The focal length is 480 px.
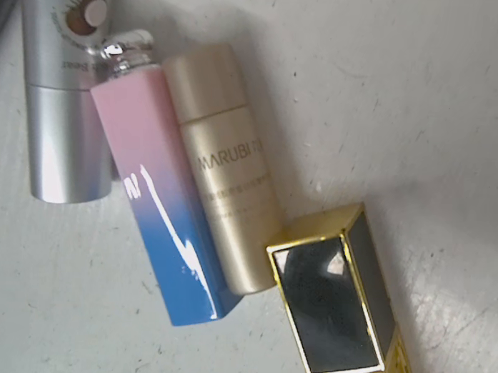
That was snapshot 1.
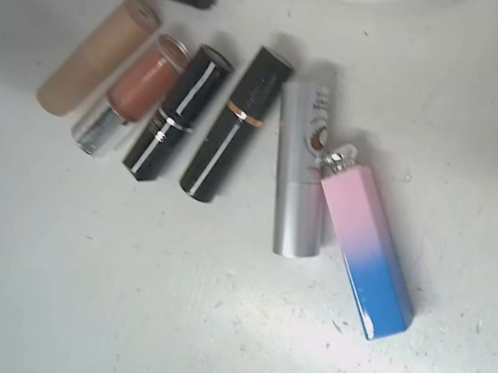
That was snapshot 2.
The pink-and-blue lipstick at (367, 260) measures 0.9 inches across.
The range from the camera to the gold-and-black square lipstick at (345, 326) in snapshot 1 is 5.0 inches.
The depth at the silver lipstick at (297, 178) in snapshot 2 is 8.7 inches.
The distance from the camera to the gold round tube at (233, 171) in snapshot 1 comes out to 5.2 inches.
